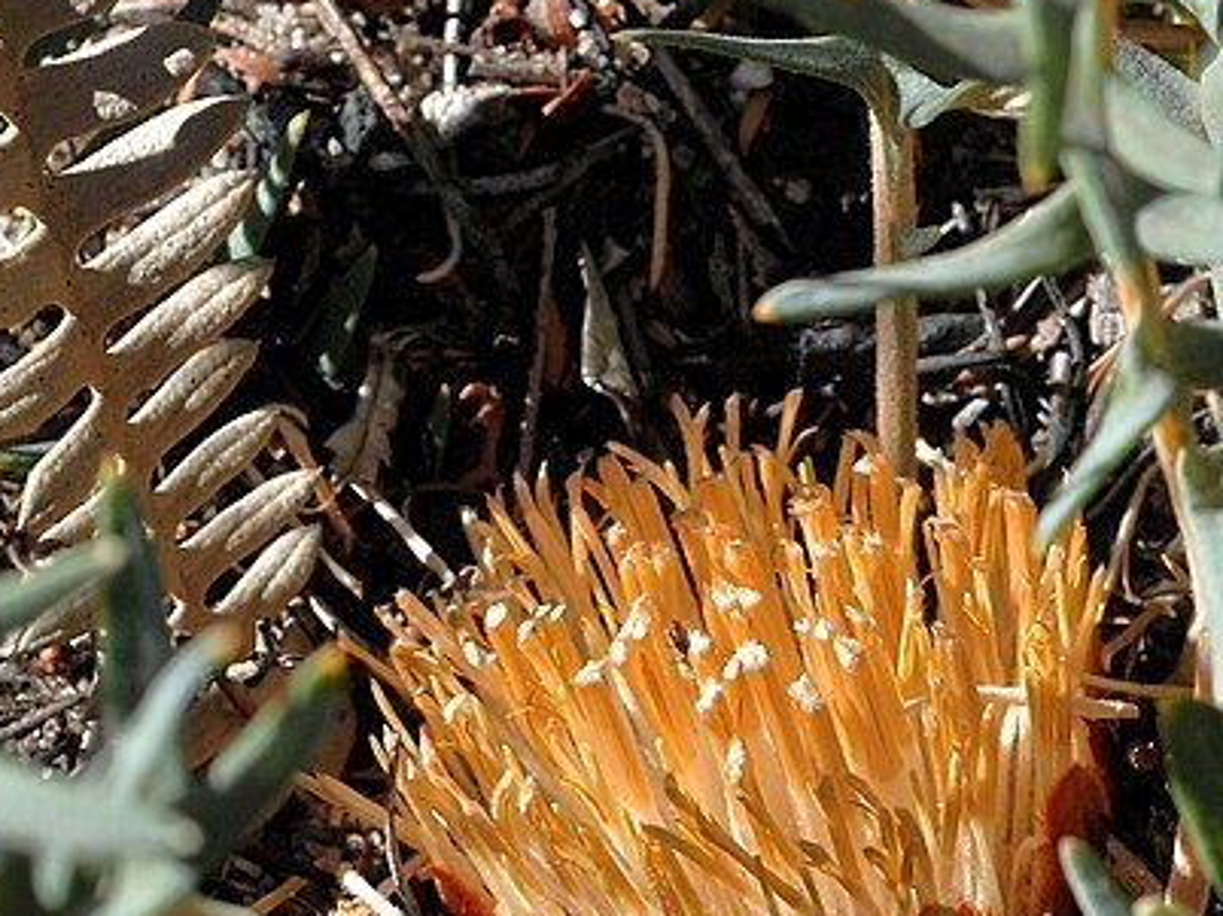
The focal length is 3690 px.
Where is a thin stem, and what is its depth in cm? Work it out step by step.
Location: (905, 308)
Edges: (889, 120), (905, 476)
Size in the image = √((905 - 889)² + (476 - 120)²) = 356 px
Real size ≈ 2.6 cm
Distance = focal length × real size / size in the image = 3690 × 2.6 / 356 = 26.9 cm
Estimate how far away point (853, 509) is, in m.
0.267
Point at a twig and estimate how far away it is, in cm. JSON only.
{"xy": [412, 138], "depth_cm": 31.3}
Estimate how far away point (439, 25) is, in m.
0.323
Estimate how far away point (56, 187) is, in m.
0.279
